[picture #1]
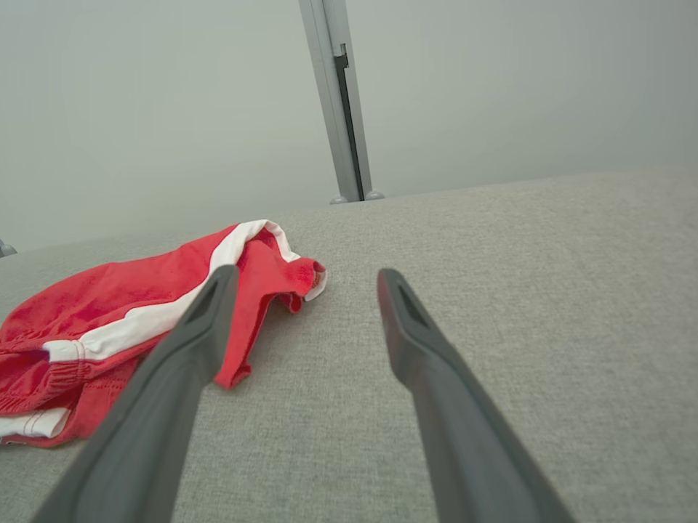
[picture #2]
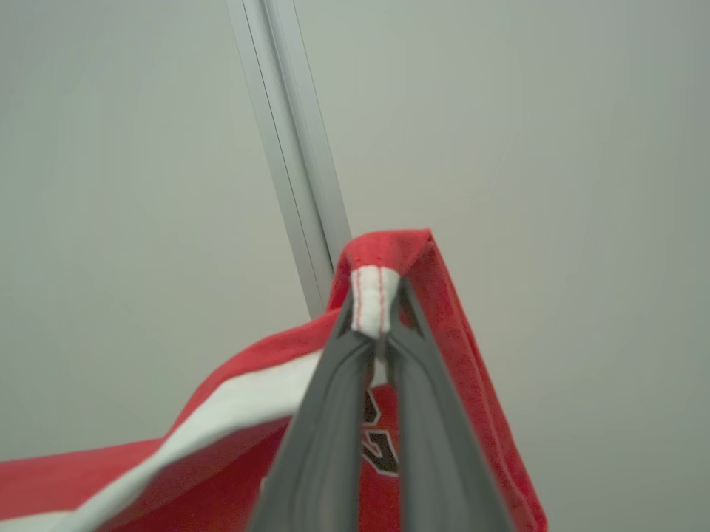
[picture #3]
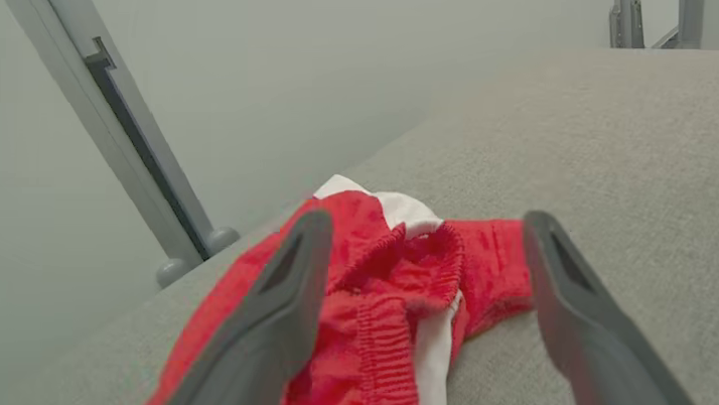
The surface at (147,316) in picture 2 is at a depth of 48 centimetres.
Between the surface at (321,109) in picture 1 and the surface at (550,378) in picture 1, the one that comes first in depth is the surface at (550,378) in picture 1.
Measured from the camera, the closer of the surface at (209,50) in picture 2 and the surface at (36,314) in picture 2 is the surface at (209,50) in picture 2.
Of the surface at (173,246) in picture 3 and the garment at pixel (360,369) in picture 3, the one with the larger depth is the surface at (173,246) in picture 3.
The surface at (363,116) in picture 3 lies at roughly 75 centimetres from the camera.
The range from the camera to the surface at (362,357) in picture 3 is 16 centimetres.
